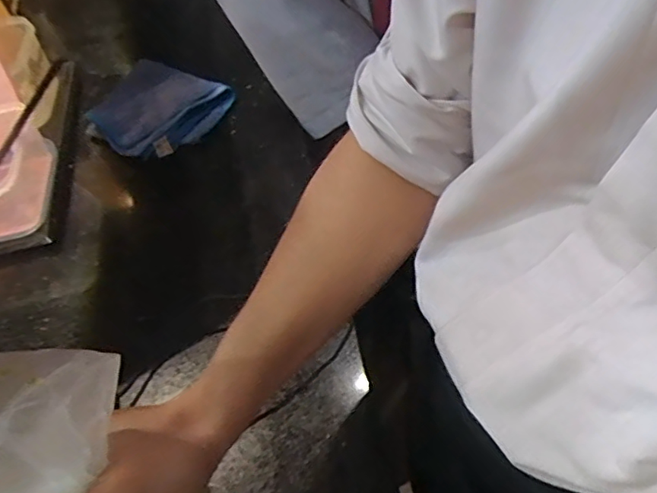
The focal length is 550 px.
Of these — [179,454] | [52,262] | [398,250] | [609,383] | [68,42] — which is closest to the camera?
[609,383]

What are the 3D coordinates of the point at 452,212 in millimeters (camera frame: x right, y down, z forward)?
(69, -19, 301)

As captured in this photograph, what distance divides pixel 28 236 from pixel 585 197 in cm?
59.8

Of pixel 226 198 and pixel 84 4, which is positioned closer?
pixel 226 198

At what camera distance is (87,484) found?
27.1 centimetres

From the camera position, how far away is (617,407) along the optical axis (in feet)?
0.712

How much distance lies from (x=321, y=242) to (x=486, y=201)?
0.114 m

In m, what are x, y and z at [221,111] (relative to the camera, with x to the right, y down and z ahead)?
(-0.142, -0.181, 0.751)

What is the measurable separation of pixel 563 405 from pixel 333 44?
1.699 feet

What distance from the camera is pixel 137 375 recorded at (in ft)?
1.752

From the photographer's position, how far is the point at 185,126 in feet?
2.387

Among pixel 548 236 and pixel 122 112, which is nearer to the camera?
pixel 548 236

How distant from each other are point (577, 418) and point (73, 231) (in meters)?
0.579

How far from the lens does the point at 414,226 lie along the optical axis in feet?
1.197

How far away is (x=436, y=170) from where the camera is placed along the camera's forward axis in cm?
35.9

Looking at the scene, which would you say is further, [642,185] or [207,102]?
[207,102]

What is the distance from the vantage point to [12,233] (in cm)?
63.5

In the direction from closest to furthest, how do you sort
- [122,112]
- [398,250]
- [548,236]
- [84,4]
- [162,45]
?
[548,236] → [398,250] → [122,112] → [162,45] → [84,4]

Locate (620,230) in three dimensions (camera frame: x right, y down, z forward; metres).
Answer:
(0.118, -0.007, 0.216)

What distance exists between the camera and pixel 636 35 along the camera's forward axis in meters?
0.172

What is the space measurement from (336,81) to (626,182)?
20.22 inches

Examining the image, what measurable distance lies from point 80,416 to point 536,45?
268 millimetres

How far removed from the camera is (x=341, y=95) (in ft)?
2.254
